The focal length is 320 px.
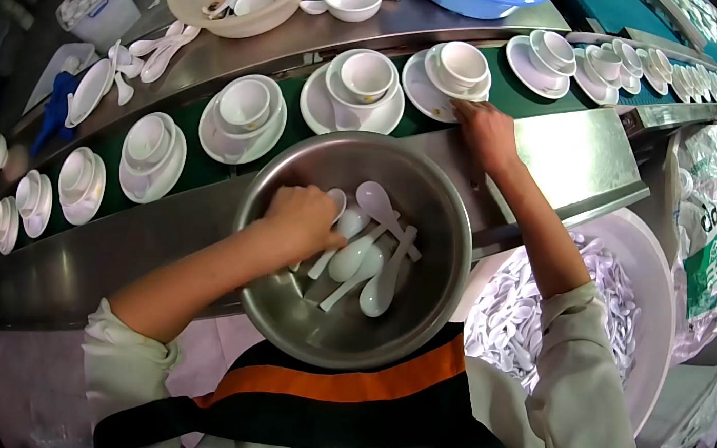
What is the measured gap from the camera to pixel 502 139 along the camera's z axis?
1.223 ft

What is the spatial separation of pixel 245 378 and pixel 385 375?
0.410 feet

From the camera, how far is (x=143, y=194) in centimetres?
44.6

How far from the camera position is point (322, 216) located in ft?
1.07

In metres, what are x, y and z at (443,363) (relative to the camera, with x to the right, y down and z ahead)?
(0.075, 0.120, 0.248)

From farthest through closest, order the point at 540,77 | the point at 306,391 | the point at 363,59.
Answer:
the point at 540,77
the point at 363,59
the point at 306,391

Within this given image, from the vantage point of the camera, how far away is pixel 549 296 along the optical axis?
13.52 inches

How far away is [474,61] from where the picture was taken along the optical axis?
1.495 ft

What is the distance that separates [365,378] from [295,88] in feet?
1.53

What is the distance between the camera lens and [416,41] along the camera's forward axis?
0.51 metres

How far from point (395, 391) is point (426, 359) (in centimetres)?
4.7

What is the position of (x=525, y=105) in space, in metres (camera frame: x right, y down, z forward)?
(0.323, -0.222, 0.513)

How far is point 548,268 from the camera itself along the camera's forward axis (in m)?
0.34

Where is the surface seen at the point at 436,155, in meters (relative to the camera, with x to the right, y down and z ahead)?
(0.123, -0.107, 0.476)

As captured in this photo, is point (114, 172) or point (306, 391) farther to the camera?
point (114, 172)

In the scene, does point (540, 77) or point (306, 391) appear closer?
point (306, 391)

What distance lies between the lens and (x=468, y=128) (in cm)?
39.9

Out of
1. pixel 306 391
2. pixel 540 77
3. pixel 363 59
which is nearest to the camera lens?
pixel 306 391

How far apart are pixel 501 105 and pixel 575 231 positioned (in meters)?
0.52

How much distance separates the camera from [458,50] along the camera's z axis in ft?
1.42

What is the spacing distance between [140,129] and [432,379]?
1.777 ft

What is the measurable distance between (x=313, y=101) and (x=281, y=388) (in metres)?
0.42
